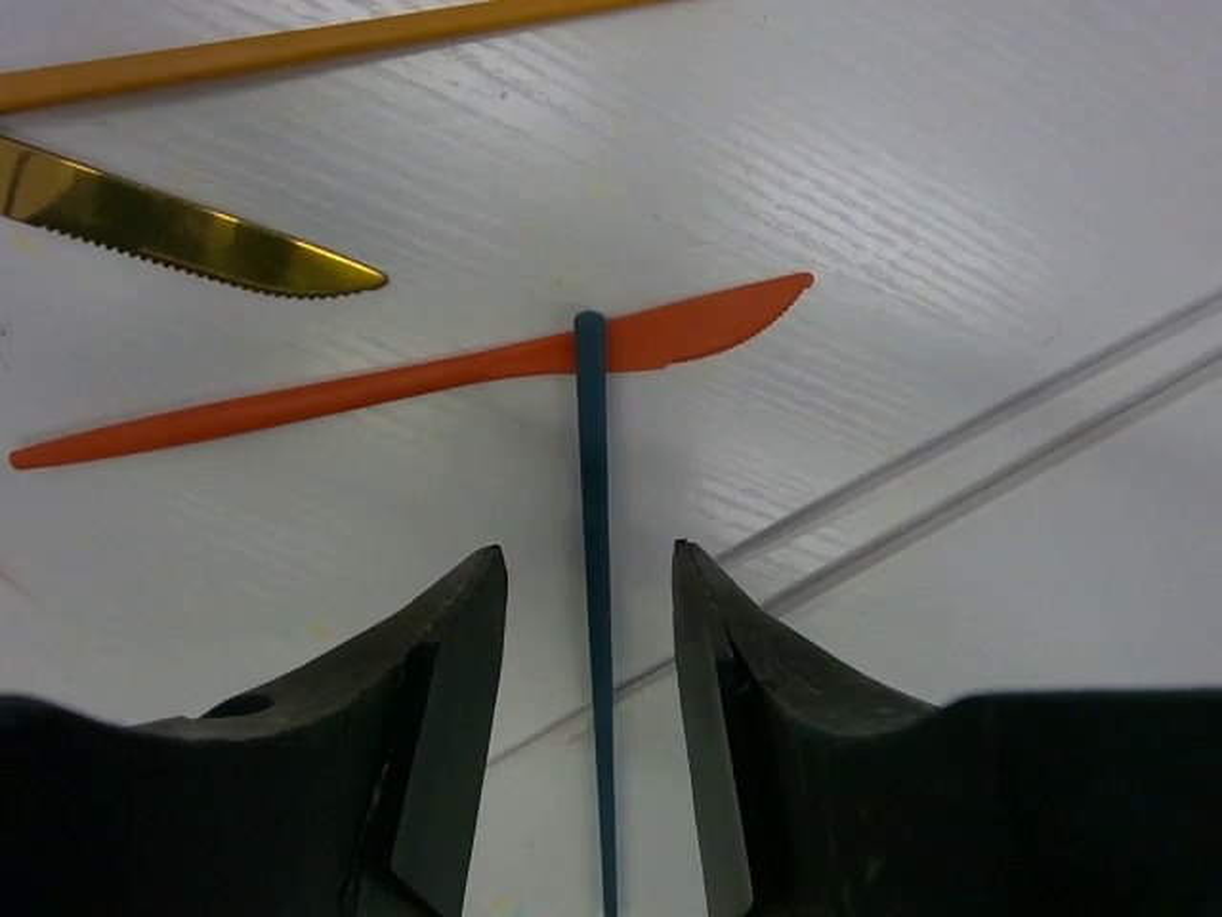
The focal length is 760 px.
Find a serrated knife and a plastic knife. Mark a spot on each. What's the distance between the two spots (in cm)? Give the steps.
Serrated knife: at (184, 232), depth ≈ 15.8 cm
Plastic knife: at (382, 390), depth ≈ 17.2 cm
Difference across the image ≈ 5.0 cm
Depth difference = 17.2 - 15.8 = 1.4 cm
Distance = √(difference across the image² + depth difference²) = √(5.0² + 1.4²) = 5.2 cm
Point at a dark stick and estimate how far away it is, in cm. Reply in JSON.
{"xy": [590, 440], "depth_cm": 17.7}
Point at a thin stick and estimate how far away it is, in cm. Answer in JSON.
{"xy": [594, 480], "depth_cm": 18.1}
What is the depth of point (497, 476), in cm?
18.1
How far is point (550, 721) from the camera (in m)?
0.206
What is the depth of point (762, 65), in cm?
15.3
